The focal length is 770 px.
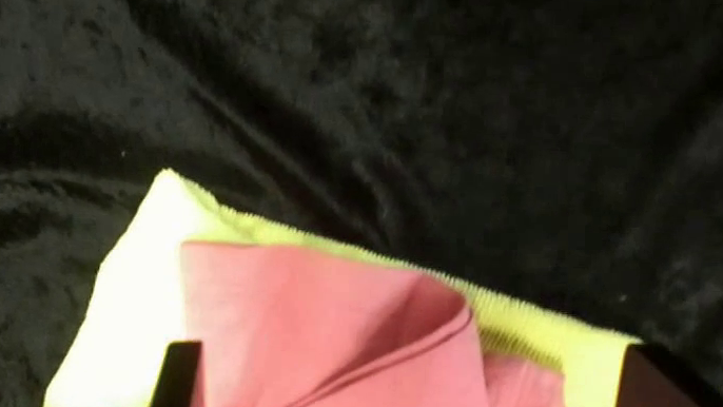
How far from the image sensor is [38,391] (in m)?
0.31

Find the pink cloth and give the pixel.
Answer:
(338,406)

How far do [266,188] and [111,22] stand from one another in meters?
0.08

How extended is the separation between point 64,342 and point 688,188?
0.25 m

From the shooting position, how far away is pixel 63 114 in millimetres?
289

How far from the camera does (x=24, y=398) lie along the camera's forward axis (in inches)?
12.17

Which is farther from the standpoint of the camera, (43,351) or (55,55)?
(43,351)

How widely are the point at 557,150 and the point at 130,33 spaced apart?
0.16 m

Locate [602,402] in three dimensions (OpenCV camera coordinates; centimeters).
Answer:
(8.8, 7.4, 29.4)

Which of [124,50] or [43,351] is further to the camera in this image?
[43,351]

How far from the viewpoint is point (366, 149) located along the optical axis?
0.29 meters

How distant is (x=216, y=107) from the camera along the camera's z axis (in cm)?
29.0

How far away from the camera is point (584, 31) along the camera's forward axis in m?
0.29

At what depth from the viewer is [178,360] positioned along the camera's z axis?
141 mm

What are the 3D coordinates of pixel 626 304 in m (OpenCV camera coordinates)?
(0.100, 0.039, 0.306)

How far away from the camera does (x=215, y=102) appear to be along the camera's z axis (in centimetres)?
29.0

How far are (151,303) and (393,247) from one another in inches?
3.72
